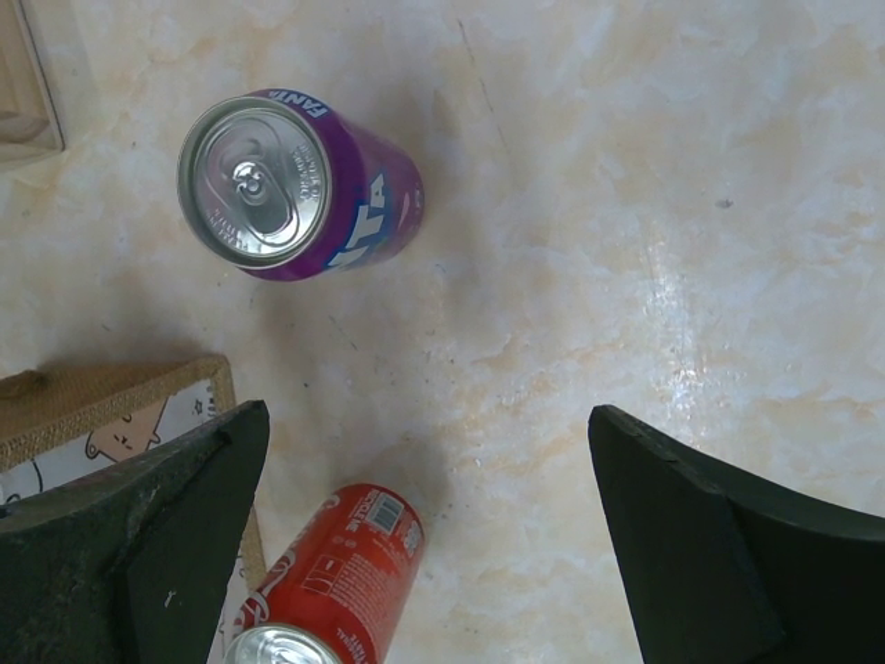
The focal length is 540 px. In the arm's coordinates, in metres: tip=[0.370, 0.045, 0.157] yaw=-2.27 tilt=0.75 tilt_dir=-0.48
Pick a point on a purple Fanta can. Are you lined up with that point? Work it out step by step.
Purple Fanta can: at (296, 194)
Spot straight below the gripper: (485, 336)
Offset right in the picture ≈ -0.049 m
Offset up in the picture ≈ 0.061 m
Picture right, in the arm's axes = (cos(yaw), sin(yaw)) = (cos(-2.27), sin(-2.27)) = (-0.644, -0.765)
Picture up, in the arm's axes = (-sin(yaw), cos(yaw)) = (0.765, -0.644)
Move = offset right × picture right + offset up × picture up = -0.049 × (-0.644, -0.765) + 0.061 × (0.765, -0.644) = (0.078, -0.002) m
Target = tip + move = (0.370, 0.045) + (0.078, -0.002) = (0.448, 0.043) m
Length of the move = √(0.078² + (-0.002)²) = 0.078 m
Lined up (within 0.02 m)? 0.078 ≥ 0.02, so no
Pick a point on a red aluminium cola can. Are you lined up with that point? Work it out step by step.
Red aluminium cola can: at (327, 605)
Spot straight below the gripper: (485, 336)
Offset right in the picture ≈ -0.050 m
Offset up in the picture ≈ -0.097 m
Picture right, in the arm's axes = (cos(yaw), sin(yaw)) = (cos(-2.27), sin(-2.27)) = (-0.644, -0.765)
Picture up, in the arm's axes = (-sin(yaw), cos(yaw)) = (0.765, -0.644)
Move = offset right × picture right + offset up × picture up = -0.050 × (-0.644, -0.765) + (-0.097) × (0.765, -0.644) = (-0.042, 0.101) m
Target = tip + move = (0.370, 0.045) + (-0.042, 0.101) = (0.328, 0.146) m
Length of the move = √((-0.042)² + 0.101²) = 0.109 m
Lined up (within 0.02 m)? 0.109 ≥ 0.02, so no
